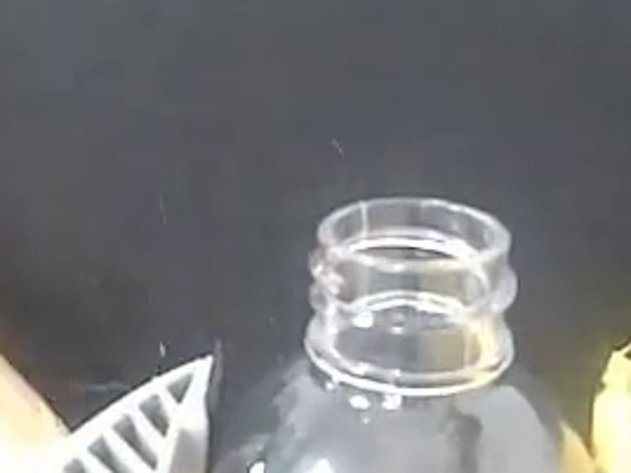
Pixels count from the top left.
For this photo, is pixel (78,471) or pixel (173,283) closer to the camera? Pixel (78,471), I think.
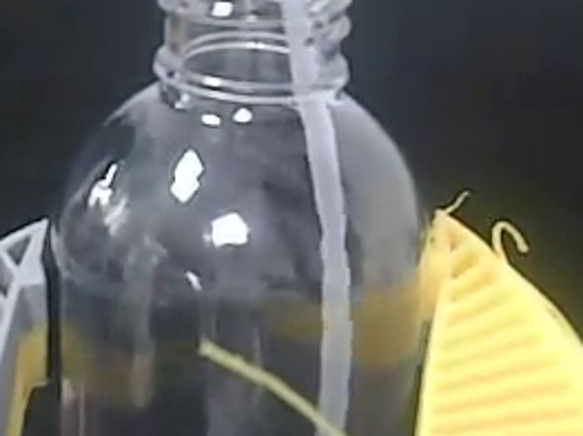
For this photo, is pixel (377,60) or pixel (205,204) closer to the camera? Pixel (205,204), I think.
